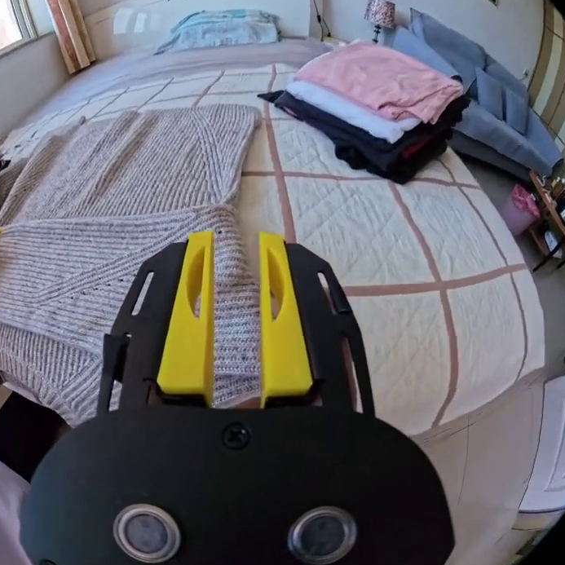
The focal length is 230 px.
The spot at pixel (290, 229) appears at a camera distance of 264 mm.
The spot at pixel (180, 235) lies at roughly 206 mm from the camera.
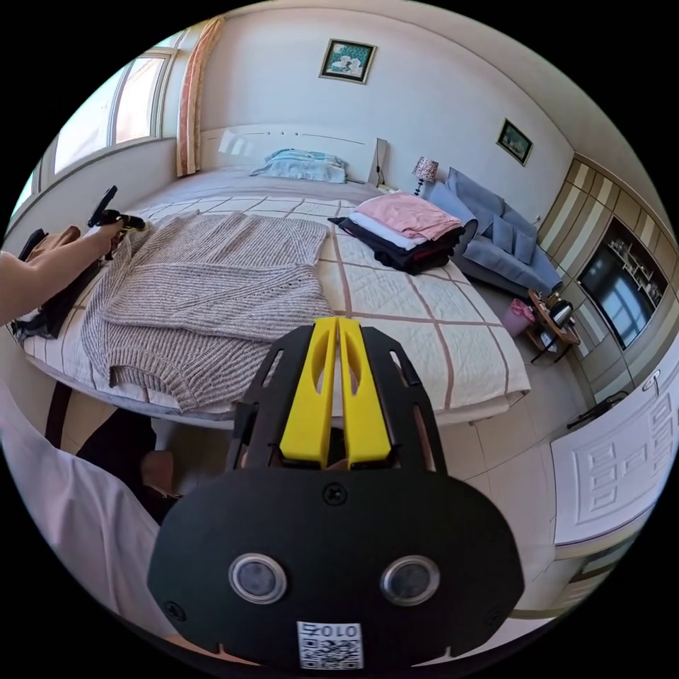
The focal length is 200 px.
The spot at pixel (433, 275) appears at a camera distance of 505 mm.
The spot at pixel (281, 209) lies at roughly 659 mm from the camera.
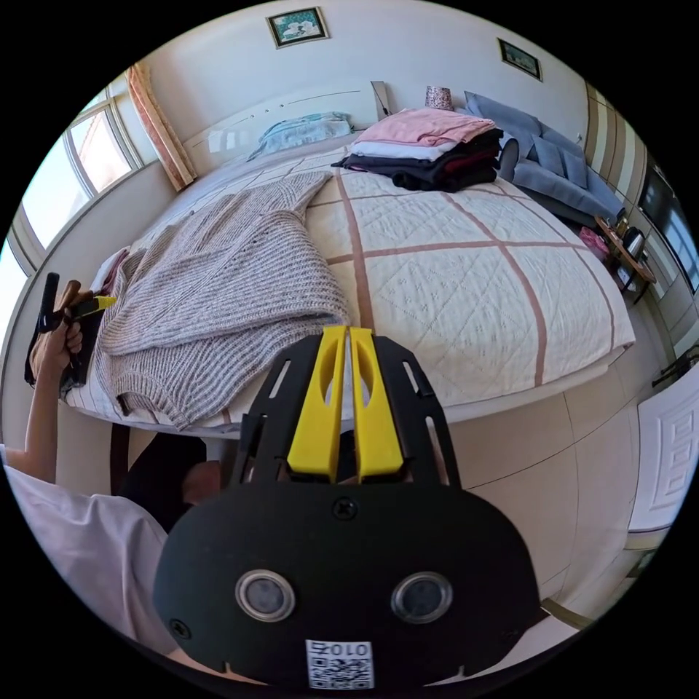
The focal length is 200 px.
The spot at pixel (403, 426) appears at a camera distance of 70 mm.
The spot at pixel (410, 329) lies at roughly 173 mm from the camera.
